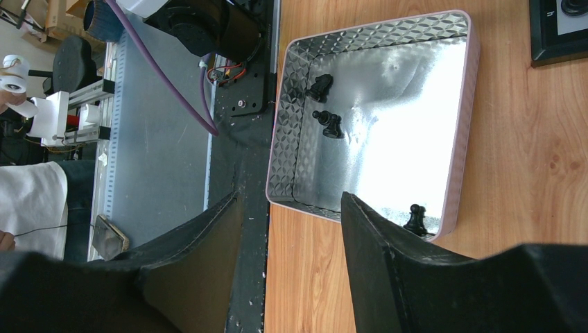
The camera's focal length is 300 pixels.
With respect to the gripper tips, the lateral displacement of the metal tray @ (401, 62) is 0.110 m to the right.
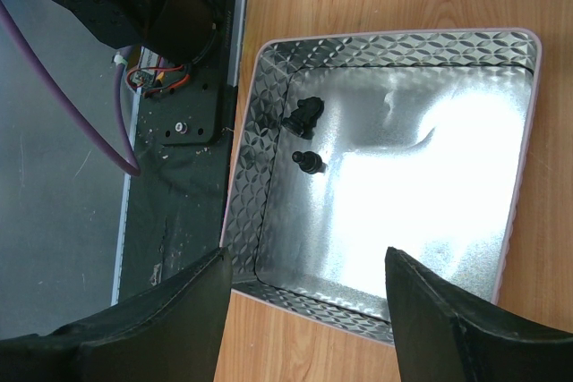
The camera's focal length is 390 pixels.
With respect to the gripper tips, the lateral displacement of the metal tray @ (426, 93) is 0.083 m to the right.
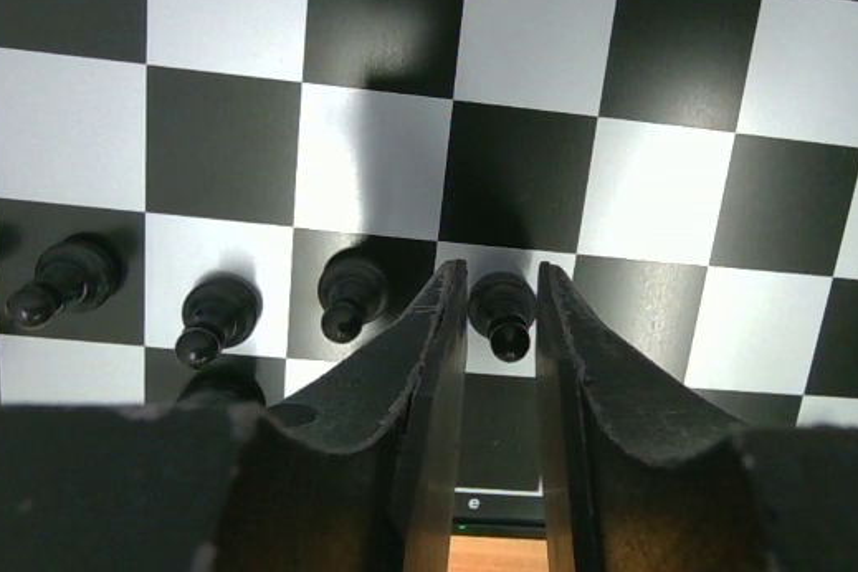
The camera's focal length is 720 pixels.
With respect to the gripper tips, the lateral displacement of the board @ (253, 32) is 0.051 m to the left.
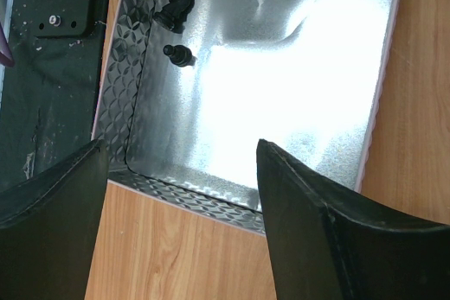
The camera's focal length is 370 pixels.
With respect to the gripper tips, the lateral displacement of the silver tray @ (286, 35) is 0.076 m to the right.
